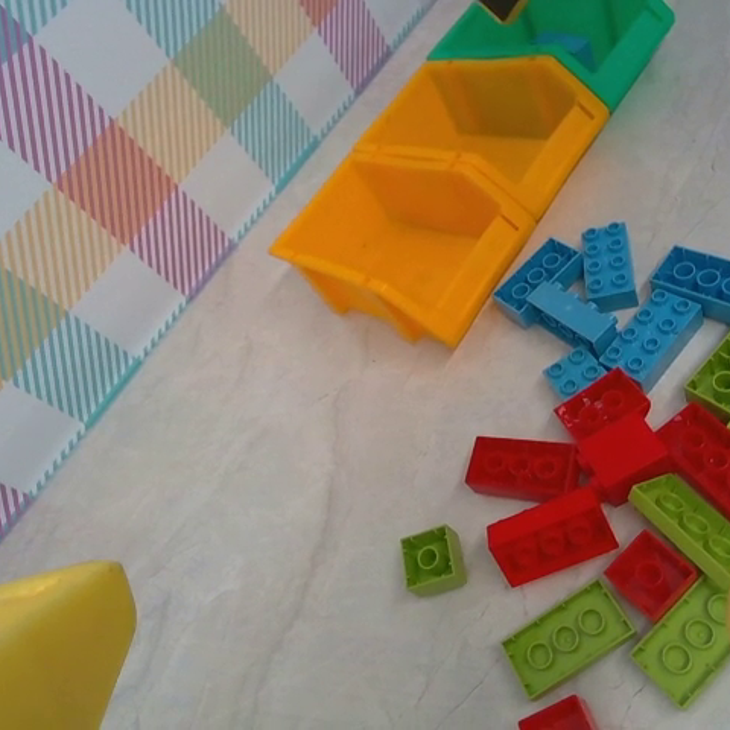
Please report the distance between the lens and the orange bins near (403, 244). Report lengths in m. Answer in a sentence.

The camera sees the orange bins near (403, 244) at a depth of 0.541 metres.

Please work out how wide the small green brick near (434, 558) is. Report lengths in m. Answer in a sentence.

The estimated width of the small green brick near (434, 558) is 0.036 metres.

how far is the small green brick near (434, 558) from the orange bins near (403, 244) in real life
Report lengths in m. Answer in a sentence.

Taking depth into account, the orange bins near (403, 244) and the small green brick near (434, 558) are 0.290 metres apart.

Compute the depth of the small green brick near (434, 558) in camera coordinates. Report lengths in m. Answer in a sentence.

Relative to the camera, the small green brick near (434, 558) sits at a depth of 0.363 metres.

